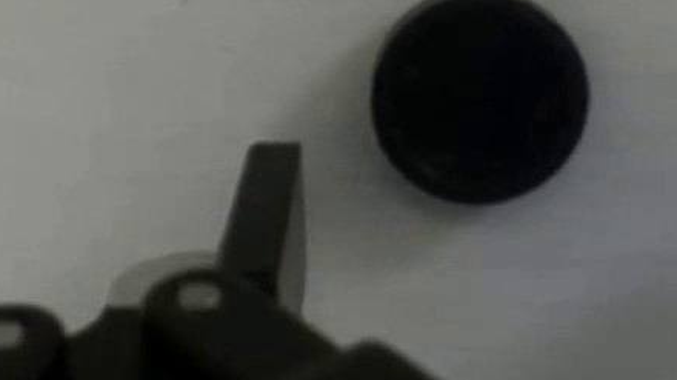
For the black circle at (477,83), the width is 32 mm.
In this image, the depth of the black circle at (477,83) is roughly 164 mm.
